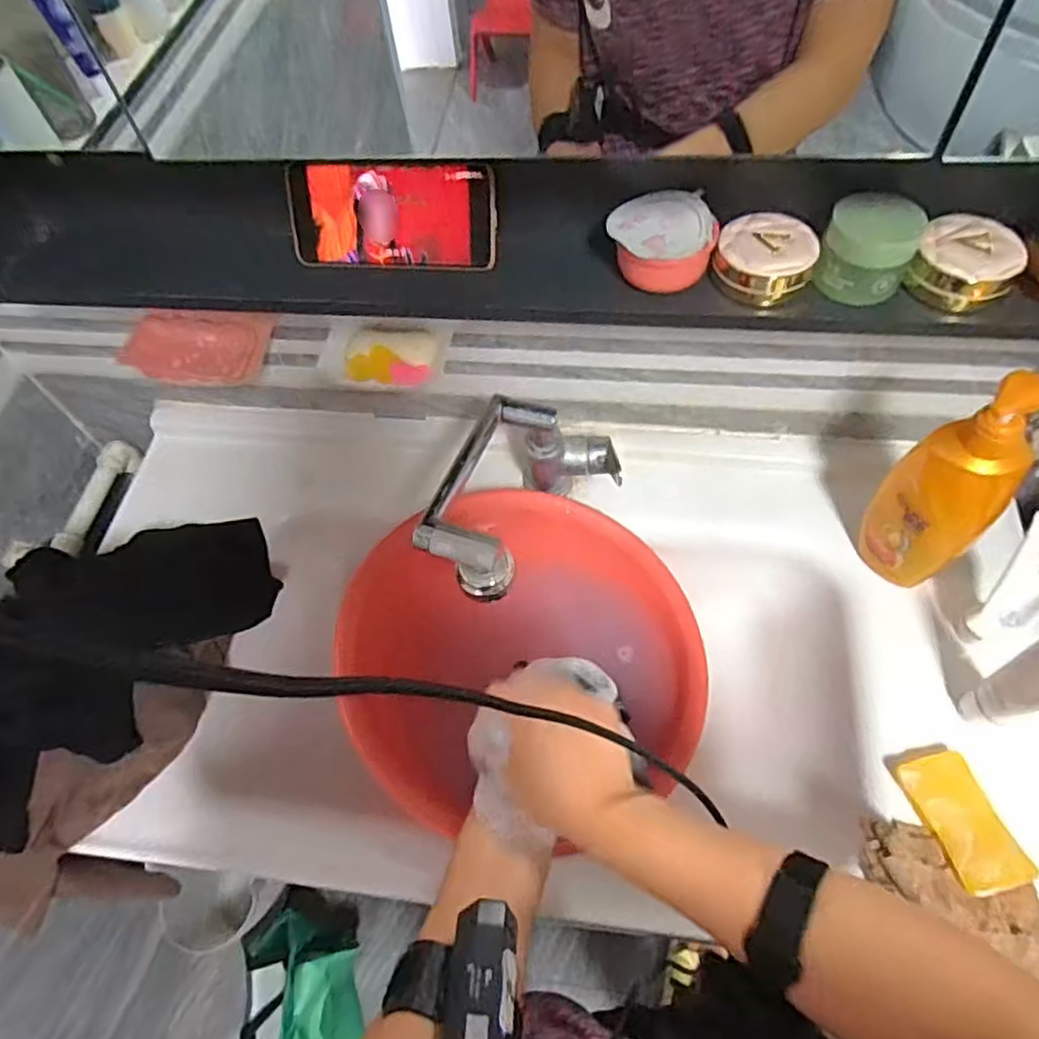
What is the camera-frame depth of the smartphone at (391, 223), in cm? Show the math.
Opposite edges: (291, 216), (496, 216)
Actual span across the line of sight ≈ 16.4 cm
Apparent span = 496 - 291 = 205 px
Focal length ≈ 670 px
Distance = focal length · actual span / apparent span = 670 · 16.4 / 205 = 53.6 cm
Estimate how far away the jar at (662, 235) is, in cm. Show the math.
Opposite edges: (606, 231), (719, 231)
Actual span across the line of sight ≈ 8.6 cm
Apparent span = 719 - 606 = 113 px
Distance = focal length · actual span / apparent span = 670 · 8.6 / 113 = 51.0 cm
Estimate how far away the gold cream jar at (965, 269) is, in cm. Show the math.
Opposite edges: (925, 228), (1023, 273)
Actual span across the line of sight ≈ 7.9 cm
Apparent span = √((1023 - 925)² + (273 - 228)²) = 108 px
Distance = focal length · actual span / apparent span = 670 · 7.9 / 108 = 49.0 cm
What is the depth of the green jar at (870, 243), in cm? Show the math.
Opposite edges: (889, 193), (847, 306)
Actual span across the line of sight ≈ 8.7 cm
Apparent span = √((889 - 847)² + (306 - 193)²) = 121 px
Distance = focal length · actual span / apparent span = 670 · 8.7 / 121 = 48.2 cm
